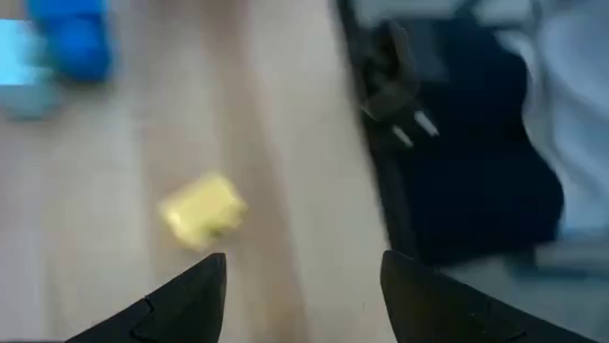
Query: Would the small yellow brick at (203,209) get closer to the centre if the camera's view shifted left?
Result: yes
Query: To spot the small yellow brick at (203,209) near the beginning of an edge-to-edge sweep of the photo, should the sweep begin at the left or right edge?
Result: left
